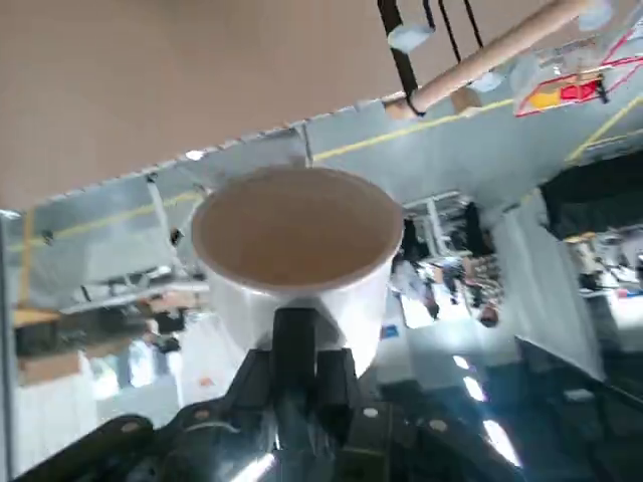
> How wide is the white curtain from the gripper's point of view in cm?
99.2
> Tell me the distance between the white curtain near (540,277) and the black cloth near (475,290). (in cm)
88.4
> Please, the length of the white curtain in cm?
222.6
